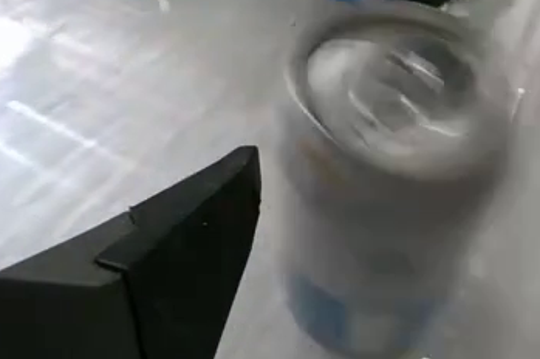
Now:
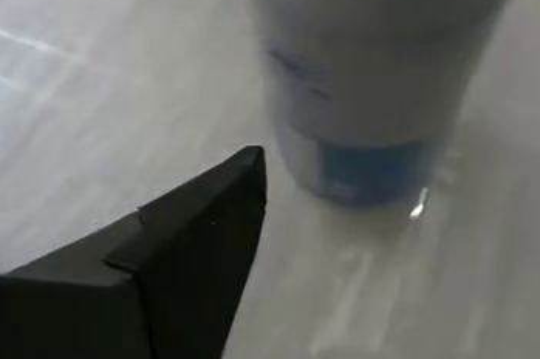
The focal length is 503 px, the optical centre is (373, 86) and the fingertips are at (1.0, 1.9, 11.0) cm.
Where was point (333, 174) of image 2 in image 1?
[339, 325]
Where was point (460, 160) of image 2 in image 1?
[459, 324]
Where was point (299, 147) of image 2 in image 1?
[307, 298]
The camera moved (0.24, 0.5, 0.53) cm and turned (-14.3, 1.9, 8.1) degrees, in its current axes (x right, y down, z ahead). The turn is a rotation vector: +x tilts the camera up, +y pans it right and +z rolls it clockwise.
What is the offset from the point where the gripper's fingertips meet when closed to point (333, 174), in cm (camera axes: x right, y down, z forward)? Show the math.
Same point in image 1: (339, 325)
Lens distortion: small, but there's too little parallax to triangulate reliably
Estimated depth ≈ 17.6 cm
Right of the camera = (x - centre x) · depth / focal length = (333 - 373) · 17.6 / 503 = -1.4 cm
Down from the camera = (y - centre y) · depth / focal length = (174 - 86) · 17.6 / 503 = 3.1 cm
Offset = (right, down, depth) - fingertips = (-1.4, 3.1, 17.6) - (1.0, 1.9, 11.0) = (-2.4, 1.2, 6.6) cm
Would the fingertips close on that exact spot? no
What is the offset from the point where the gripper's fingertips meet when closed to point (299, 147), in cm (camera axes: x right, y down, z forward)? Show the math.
Same point in image 1: (307, 298)
Lens distortion: too large to triangulate
Estimated depth ≈ 17.5 cm
Right of the camera = (x - centre x) · depth / focal length = (299 - 373) · 17.5 / 503 = -2.6 cm
Down from the camera = (y - centre y) · depth / focal length = (147 - 86) · 17.5 / 503 = 2.1 cm
Offset = (right, down, depth) - fingertips = (-2.6, 2.1, 17.5) - (1.0, 1.9, 11.0) = (-3.6, 0.2, 6.5) cm
Would the fingertips close on that exact spot? no
